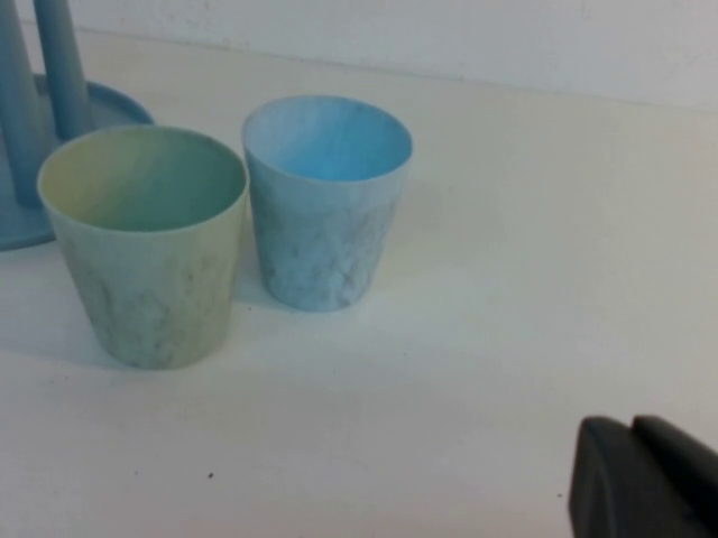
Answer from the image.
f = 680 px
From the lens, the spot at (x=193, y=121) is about 0.48 m away.
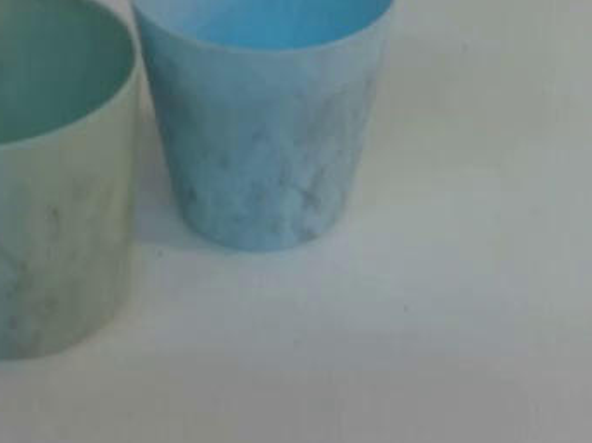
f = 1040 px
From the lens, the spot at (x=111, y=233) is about 0.30 m away.
